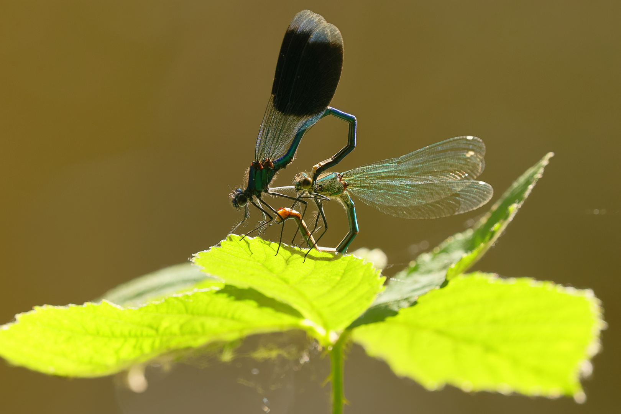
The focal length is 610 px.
The mating damselfly pair has a width of 5.1 cm.
Along its longest axis, the damselfly near (x=296, y=107) measures 4.9 cm.
The straight-line distance between the damselfly near (x=296, y=107) and the mating damselfly pair near (x=369, y=183) is 2.5 cm.
The camera depth at the mating damselfly pair is 14.2 cm.
